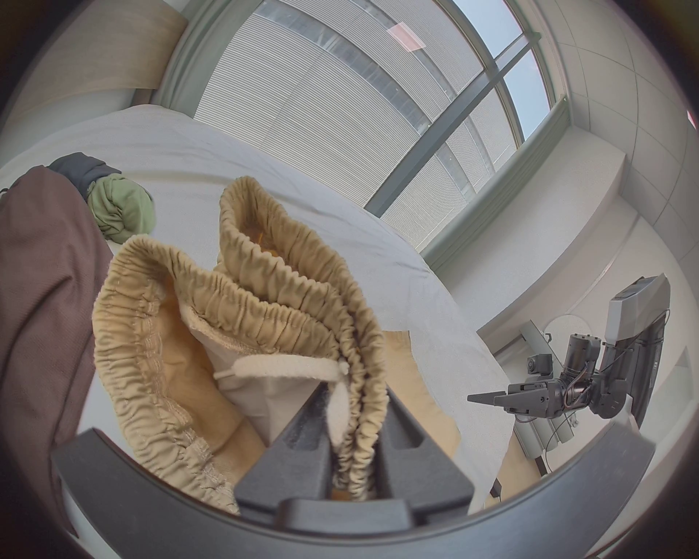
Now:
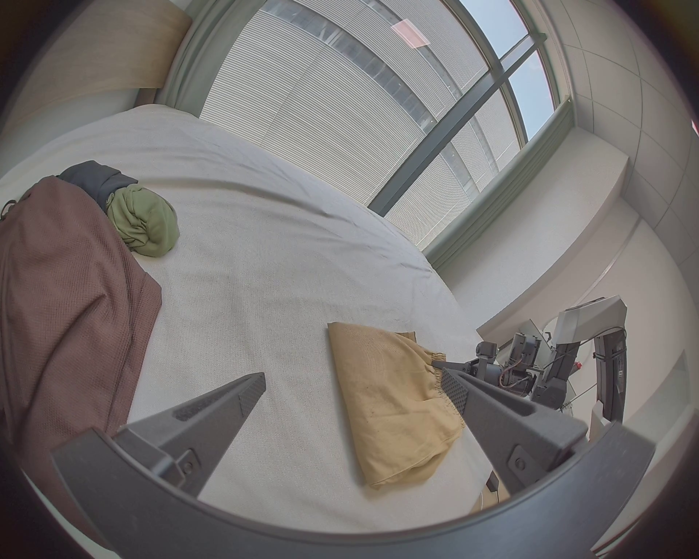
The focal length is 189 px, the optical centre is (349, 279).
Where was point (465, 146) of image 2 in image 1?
[461, 148]
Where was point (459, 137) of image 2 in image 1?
[455, 139]
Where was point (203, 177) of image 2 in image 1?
[189, 171]
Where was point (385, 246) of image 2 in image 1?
[380, 245]
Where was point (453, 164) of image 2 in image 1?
[450, 167]
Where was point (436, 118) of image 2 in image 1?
[432, 120]
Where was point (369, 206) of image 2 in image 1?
[365, 207]
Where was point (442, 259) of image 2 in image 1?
[440, 261]
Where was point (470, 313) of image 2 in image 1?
[469, 316]
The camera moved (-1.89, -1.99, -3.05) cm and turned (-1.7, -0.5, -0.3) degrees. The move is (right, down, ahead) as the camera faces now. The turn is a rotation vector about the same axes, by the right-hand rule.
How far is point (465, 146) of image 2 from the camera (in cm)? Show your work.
Same point in image 1: (461, 148)
Lens distortion: too large to triangulate
Depth ≈ 114.9 cm
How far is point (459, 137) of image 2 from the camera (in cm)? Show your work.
Same point in image 1: (455, 139)
Lens distortion: too large to triangulate
Depth ≈ 108.6 cm
